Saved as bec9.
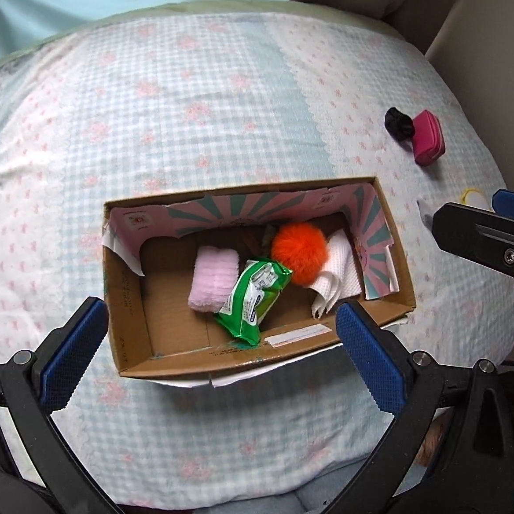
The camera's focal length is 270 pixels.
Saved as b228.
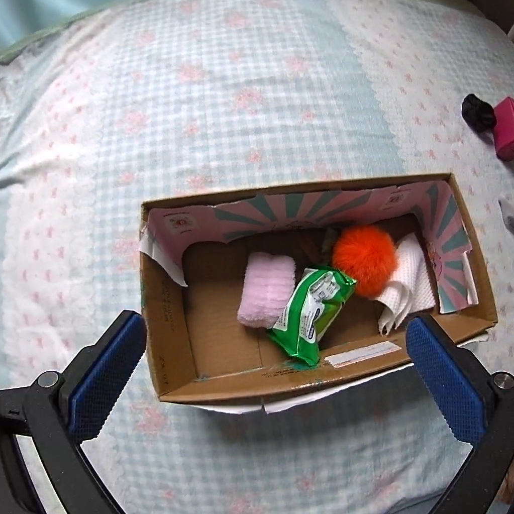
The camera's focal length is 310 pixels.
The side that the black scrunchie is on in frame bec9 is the right.
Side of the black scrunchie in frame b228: right.
